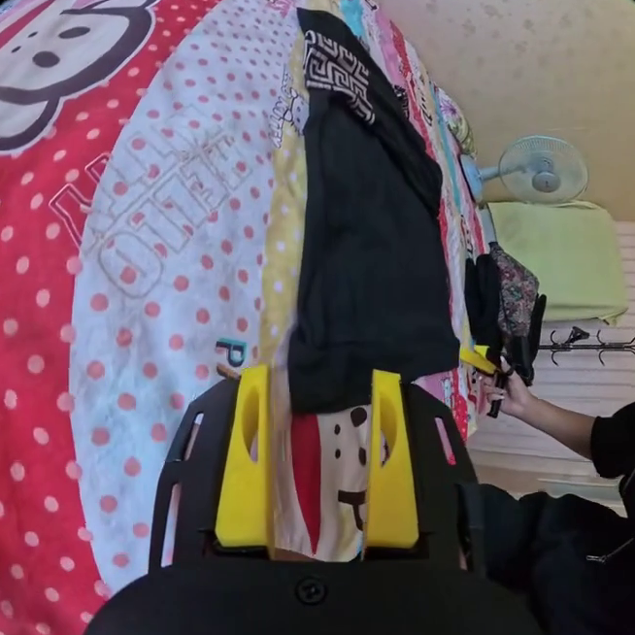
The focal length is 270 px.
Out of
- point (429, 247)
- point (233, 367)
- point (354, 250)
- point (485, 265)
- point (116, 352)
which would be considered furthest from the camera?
point (485, 265)

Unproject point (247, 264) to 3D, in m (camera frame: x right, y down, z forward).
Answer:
(-0.044, -0.034, 0.169)

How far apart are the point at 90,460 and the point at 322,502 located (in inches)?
6.57

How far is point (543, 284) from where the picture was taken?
1625mm

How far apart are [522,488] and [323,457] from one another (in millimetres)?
2409

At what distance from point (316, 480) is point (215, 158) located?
23.4 cm

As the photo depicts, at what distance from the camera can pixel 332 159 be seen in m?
0.263

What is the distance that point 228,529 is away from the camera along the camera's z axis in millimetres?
53

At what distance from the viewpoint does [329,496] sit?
18.7cm

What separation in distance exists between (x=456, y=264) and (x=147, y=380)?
744 mm

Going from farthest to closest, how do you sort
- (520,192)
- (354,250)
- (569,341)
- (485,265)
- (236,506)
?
(569,341), (520,192), (485,265), (354,250), (236,506)

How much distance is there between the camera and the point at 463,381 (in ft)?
1.855

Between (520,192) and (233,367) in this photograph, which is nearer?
(233,367)

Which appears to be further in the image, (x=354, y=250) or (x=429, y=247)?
(x=429, y=247)

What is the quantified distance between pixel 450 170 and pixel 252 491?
1082 mm

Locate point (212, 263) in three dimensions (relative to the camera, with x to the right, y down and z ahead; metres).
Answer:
(-0.059, -0.032, 0.149)

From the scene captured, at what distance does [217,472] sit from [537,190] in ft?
5.057

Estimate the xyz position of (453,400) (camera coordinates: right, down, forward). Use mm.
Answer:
(271, 154, 481)

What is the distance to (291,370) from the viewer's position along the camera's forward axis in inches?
7.43

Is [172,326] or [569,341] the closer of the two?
[172,326]

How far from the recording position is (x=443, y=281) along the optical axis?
0.511 metres

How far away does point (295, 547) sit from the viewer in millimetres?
149

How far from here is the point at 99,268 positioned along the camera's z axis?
103 mm
